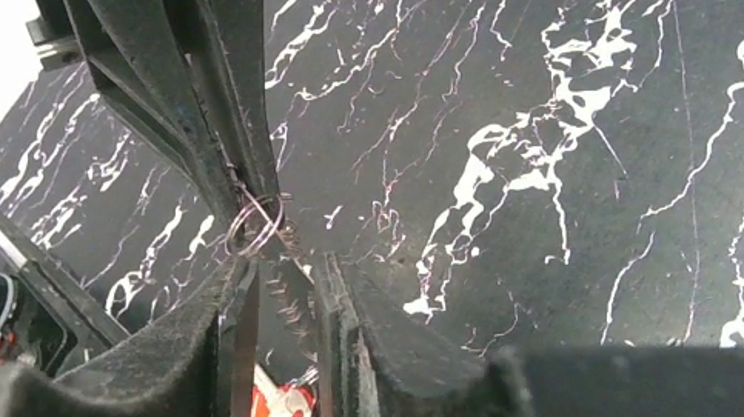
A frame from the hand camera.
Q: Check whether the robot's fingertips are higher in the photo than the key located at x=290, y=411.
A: Yes.
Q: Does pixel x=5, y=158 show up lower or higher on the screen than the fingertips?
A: In the 2D image, pixel x=5, y=158 appears higher than the fingertips.
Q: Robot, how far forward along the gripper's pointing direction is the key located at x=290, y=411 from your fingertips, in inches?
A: The key located at x=290, y=411 lies ahead of the gripper tips, along the gripper axis, by 1.0 in.
